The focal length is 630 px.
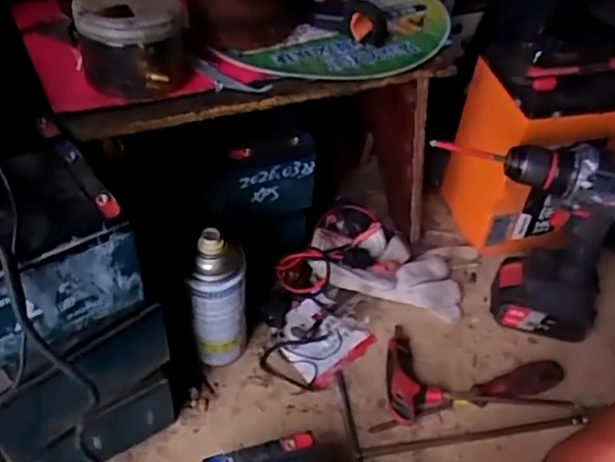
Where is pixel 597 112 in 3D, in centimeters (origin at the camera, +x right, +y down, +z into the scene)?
(32.3, -13.2, 69.5)

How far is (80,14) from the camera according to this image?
0.49 meters

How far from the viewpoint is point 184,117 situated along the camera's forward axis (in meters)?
0.54

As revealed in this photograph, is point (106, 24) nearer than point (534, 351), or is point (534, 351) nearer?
point (106, 24)

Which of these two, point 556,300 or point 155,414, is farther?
point 556,300

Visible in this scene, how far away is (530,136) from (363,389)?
338 mm

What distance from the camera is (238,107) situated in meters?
0.56

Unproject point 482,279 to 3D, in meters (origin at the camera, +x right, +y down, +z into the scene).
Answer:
(0.229, 0.064, 0.815)

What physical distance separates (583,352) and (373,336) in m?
0.26

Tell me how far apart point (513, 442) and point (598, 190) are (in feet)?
0.91

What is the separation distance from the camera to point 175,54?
1.828ft

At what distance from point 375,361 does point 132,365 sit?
0.29 meters

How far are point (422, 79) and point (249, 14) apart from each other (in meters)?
0.19

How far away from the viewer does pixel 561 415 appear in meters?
0.68

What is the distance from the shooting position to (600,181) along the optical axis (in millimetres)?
599

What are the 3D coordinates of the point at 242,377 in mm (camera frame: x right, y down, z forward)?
(-72, 161, 692)

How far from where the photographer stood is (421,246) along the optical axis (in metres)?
0.84

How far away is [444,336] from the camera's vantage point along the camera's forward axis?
0.75 m

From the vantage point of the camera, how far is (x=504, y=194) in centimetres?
75.2

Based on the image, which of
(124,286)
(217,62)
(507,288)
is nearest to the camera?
(124,286)

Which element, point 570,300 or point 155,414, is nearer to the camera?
point 155,414

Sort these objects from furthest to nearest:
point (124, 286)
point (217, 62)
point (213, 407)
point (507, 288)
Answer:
point (507, 288) > point (213, 407) > point (217, 62) > point (124, 286)

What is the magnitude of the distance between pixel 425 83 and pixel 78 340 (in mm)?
413
